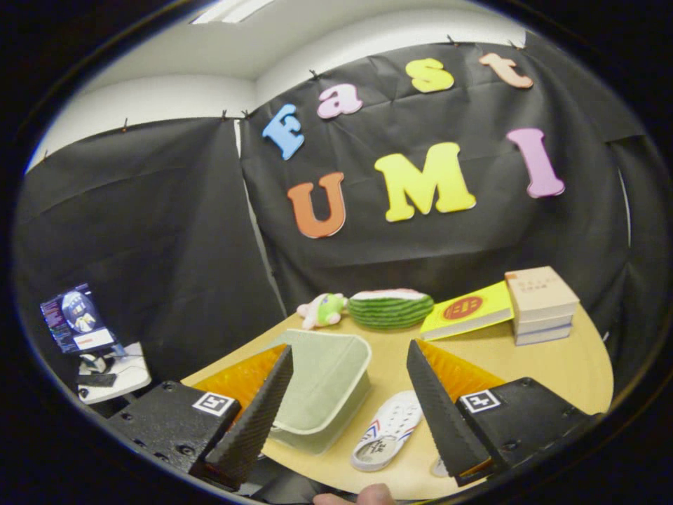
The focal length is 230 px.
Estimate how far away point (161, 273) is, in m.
0.854
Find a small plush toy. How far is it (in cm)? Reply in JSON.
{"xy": [319, 313], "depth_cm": 81.8}
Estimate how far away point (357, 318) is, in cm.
76.2
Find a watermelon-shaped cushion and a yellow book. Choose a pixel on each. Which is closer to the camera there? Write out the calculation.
Watermelon-shaped cushion: pixel (388, 309), depth ≈ 68.4 cm
Yellow book: pixel (481, 309), depth ≈ 53.4 cm
Depths: 53.4 < 68.4
Answer: yellow book
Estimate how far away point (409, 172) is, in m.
0.835
